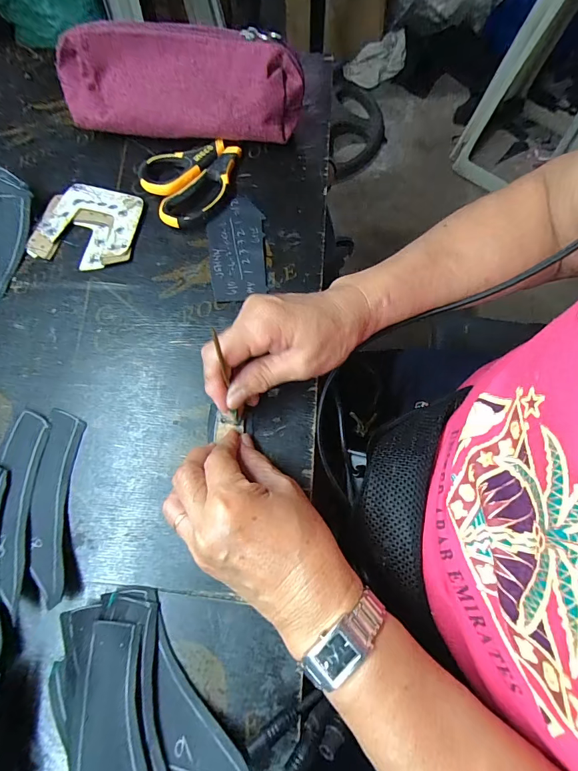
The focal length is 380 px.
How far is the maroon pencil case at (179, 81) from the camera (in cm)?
36.8
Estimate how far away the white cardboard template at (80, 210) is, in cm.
36.6
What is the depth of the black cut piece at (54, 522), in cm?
28.3
